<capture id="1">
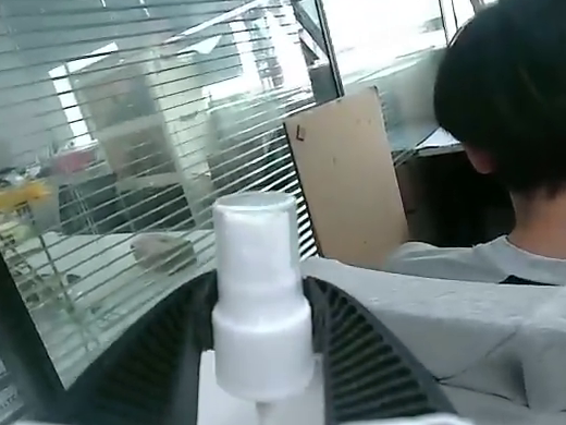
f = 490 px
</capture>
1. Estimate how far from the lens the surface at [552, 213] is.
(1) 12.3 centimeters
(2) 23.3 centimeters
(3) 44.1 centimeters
(3) 44.1 centimeters
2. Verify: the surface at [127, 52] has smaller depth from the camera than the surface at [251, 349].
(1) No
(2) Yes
(1) No
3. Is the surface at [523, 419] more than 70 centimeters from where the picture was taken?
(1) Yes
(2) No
(2) No
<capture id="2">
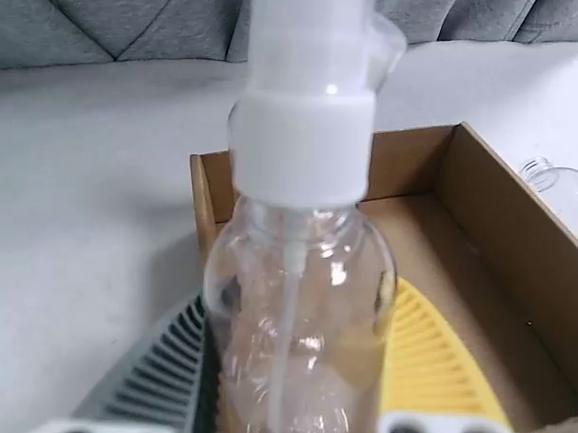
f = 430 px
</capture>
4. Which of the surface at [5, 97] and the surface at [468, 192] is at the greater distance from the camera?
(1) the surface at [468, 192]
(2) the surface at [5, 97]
(2) the surface at [5, 97]
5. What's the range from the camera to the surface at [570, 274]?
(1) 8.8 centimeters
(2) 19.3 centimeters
(2) 19.3 centimeters
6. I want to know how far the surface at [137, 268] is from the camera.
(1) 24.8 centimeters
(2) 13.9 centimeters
(1) 24.8 centimeters
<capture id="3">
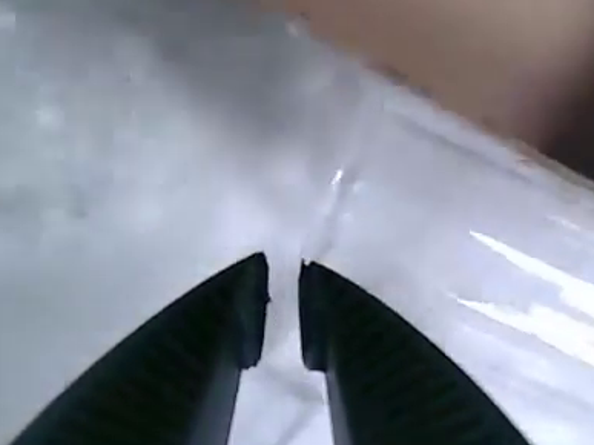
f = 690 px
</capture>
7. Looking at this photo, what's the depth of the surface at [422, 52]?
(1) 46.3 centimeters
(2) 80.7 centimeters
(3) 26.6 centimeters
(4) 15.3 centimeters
(4) 15.3 centimeters
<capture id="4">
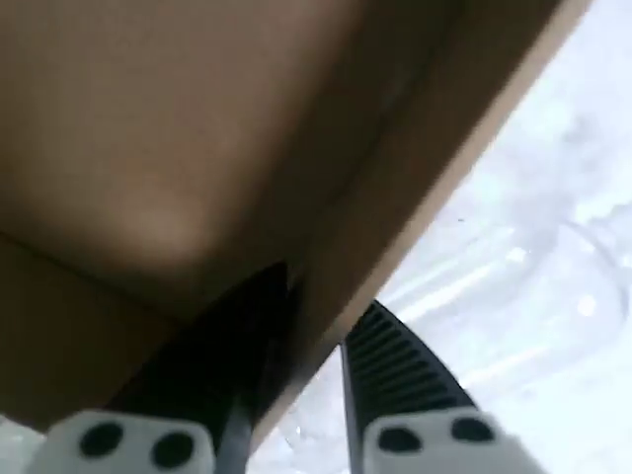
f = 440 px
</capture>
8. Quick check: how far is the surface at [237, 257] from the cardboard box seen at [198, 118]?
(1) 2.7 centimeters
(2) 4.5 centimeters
(2) 4.5 centimeters
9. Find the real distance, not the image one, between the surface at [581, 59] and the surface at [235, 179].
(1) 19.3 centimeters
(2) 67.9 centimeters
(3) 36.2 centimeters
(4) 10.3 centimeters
(4) 10.3 centimeters
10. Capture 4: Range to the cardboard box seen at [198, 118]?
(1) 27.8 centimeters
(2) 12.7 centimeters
(2) 12.7 centimeters
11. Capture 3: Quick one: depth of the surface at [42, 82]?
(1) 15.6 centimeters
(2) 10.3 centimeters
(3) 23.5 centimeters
(1) 15.6 centimeters
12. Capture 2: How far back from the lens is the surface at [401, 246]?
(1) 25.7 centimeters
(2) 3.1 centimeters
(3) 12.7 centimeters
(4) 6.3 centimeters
(1) 25.7 centimeters
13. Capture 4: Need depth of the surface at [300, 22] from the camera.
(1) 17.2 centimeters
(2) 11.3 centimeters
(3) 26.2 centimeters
(2) 11.3 centimeters
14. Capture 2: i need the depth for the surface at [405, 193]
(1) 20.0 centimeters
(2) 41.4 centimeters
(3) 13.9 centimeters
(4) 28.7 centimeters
(4) 28.7 centimeters
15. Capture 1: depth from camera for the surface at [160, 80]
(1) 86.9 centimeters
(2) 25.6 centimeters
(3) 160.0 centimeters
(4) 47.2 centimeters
(1) 86.9 centimeters
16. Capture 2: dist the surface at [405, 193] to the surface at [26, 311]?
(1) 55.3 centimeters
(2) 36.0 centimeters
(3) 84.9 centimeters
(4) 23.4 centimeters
(4) 23.4 centimeters
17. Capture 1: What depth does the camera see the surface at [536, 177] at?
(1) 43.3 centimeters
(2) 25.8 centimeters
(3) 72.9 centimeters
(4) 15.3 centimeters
(1) 43.3 centimeters
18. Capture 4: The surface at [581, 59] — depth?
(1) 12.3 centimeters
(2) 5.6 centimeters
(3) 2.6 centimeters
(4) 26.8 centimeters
(1) 12.3 centimeters
